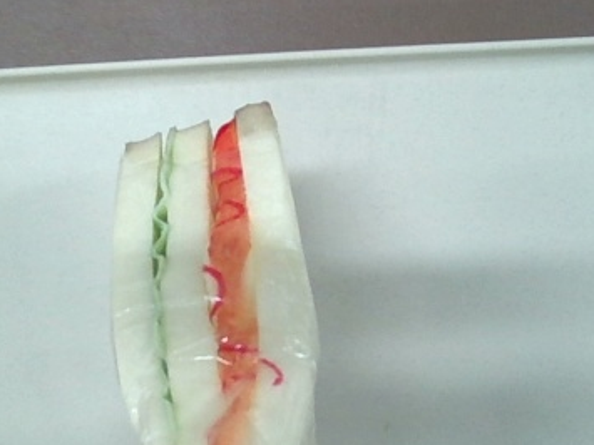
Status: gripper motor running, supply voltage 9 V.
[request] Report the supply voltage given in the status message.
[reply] The supply voltage is 9 V.
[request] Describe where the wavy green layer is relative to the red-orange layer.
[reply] The wavy green layer is to the left of the red-orange layer, with a slice of white bread between them.
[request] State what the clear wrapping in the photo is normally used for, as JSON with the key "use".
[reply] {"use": "covering food to keep it fresh and clean"}
[request] Is it the spot at pixel (x=437, y=42) or the sandwich at (x=215, y=345) that's farther from the camera?
[reply] the spot at pixel (x=437, y=42)
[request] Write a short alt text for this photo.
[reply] A plastic-wrapped sandwich with white bread and green and red-orange layers in front of a pale, plain surface.
